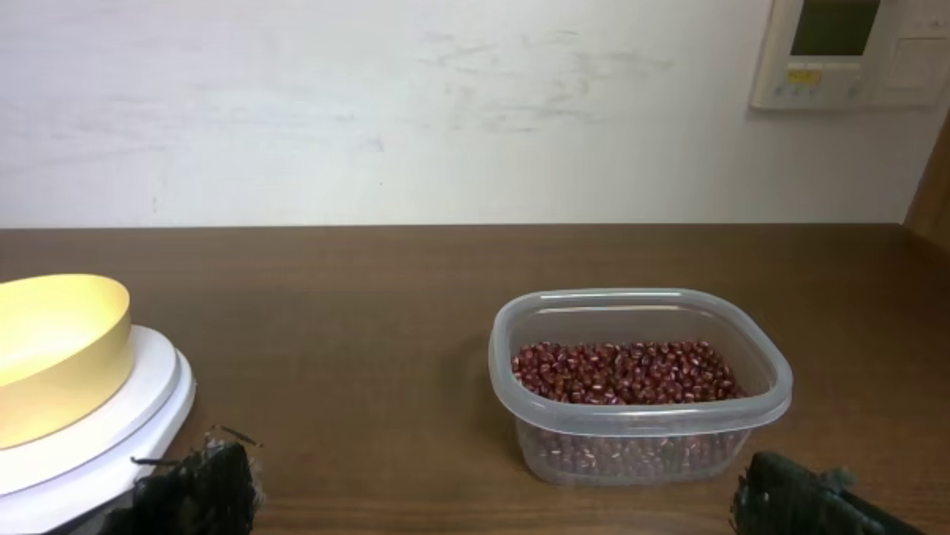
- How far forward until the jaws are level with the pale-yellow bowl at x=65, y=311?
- 217 mm
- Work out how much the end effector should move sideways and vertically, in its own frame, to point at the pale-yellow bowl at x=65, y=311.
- left by 283 mm, down by 80 mm
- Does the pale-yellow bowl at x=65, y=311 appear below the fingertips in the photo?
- no
